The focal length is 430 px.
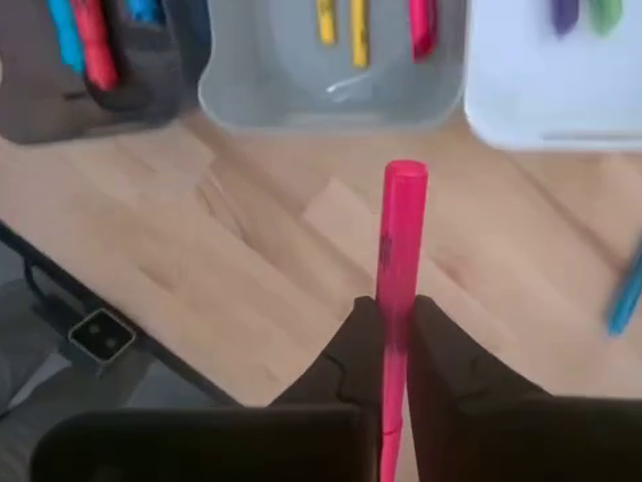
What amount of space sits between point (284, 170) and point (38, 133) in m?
0.158

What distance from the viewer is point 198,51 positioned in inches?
9.59

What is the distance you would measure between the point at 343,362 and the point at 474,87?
173mm

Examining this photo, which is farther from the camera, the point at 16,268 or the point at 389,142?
the point at 16,268

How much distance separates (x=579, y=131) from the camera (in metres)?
0.260

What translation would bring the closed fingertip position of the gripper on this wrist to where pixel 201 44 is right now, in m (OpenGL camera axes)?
(-0.083, 0.128, -0.137)

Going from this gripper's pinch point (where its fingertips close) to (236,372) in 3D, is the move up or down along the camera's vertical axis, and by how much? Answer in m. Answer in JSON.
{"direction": "down", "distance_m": 0.106}

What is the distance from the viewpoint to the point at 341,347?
0.077 meters

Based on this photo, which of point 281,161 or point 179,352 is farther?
point 179,352

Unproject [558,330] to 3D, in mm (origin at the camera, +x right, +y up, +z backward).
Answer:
(182, -68, -320)

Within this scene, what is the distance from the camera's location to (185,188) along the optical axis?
35.2cm

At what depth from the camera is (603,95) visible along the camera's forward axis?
24.9cm

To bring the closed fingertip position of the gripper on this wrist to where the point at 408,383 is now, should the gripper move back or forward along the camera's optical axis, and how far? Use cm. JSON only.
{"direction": "back", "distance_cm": 2.2}

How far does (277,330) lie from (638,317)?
28.4 cm

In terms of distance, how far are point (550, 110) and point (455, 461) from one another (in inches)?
10.16

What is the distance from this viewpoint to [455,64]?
0.209 meters

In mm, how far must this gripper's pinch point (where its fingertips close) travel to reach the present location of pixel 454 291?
238

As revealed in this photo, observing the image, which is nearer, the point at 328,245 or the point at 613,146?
the point at 613,146

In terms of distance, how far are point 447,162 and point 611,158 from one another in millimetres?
104

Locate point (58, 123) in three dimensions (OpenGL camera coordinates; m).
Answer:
(-0.176, 0.078, -0.300)

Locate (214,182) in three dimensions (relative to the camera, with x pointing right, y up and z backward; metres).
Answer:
(-0.082, 0.045, -0.344)

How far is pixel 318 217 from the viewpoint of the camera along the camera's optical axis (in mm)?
333

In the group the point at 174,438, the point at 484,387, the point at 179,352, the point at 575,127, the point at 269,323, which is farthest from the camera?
the point at 179,352

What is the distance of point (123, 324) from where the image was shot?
0.411 meters

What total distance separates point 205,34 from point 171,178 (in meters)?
0.137

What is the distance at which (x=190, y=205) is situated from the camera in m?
0.358

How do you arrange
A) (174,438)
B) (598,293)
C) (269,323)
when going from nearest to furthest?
1. (174,438)
2. (598,293)
3. (269,323)
